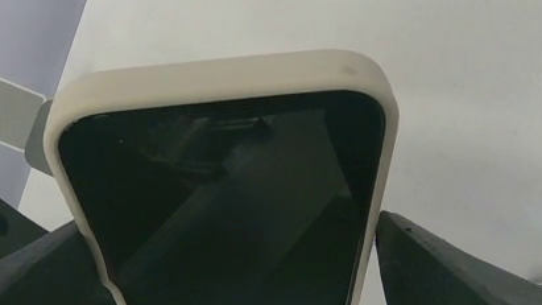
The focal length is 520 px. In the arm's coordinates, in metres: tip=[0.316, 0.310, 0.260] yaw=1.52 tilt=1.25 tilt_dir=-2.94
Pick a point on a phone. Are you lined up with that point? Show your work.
Phone: pixel (220, 182)
Where the gripper would land if lowered vertically: (239, 224)
Offset right in the picture ≈ 0.018 m (measured parallel to the ground, though from here the point appears left of the landing spot)
Offset up in the picture ≈ 0.004 m
Picture right, in the arm's axes = (cos(yaw), sin(yaw)) = (cos(1.52), sin(1.52)) = (0.051, 0.999)
Picture up, in the arm's axes = (-sin(yaw), cos(yaw)) = (-0.999, 0.051)
Move = offset right × picture right + offset up × picture up = 0.018 × (0.051, 0.999) + 0.004 × (-0.999, 0.051) = (-0.003, 0.018) m
New position = tip + move = (0.316, 0.310) + (-0.003, 0.018) = (0.313, 0.328) m
Distance to move = √((-0.003)² + 0.018²) = 0.018 m
Lined up (within 0.02 m)? 0.018 < 0.02, so yes
